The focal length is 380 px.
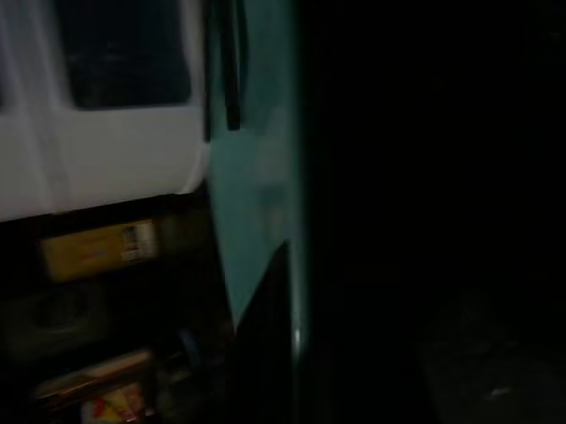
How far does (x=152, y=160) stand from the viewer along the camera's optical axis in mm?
261

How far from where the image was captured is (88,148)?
0.746 feet

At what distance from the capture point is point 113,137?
0.233 meters

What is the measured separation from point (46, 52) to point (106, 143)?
5.8 cm

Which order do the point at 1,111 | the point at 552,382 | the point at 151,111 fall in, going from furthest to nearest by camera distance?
the point at 151,111 > the point at 1,111 > the point at 552,382

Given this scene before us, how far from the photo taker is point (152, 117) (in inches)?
9.42

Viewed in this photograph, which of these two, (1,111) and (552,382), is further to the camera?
(1,111)

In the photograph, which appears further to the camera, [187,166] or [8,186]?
[187,166]

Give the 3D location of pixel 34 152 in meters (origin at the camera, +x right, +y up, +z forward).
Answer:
(-0.142, 0.034, 0.209)

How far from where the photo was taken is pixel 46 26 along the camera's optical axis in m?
0.195

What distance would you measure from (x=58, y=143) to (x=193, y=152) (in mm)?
87

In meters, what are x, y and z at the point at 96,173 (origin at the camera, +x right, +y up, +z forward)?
(-0.124, 0.026, 0.245)

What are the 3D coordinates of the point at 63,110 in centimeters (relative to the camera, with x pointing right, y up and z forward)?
(-12.4, 5.7, 20.7)

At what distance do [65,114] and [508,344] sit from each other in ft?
0.759

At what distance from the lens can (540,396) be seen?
0.244ft

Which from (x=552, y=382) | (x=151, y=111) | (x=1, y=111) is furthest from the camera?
(x=151, y=111)

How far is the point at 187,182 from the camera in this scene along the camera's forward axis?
0.982 feet

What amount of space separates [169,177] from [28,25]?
0.127 m

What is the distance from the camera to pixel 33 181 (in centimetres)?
22.2

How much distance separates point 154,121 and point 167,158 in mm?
32

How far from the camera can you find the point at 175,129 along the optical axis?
25.2 cm

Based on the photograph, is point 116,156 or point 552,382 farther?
point 116,156

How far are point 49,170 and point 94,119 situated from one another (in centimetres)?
4.1
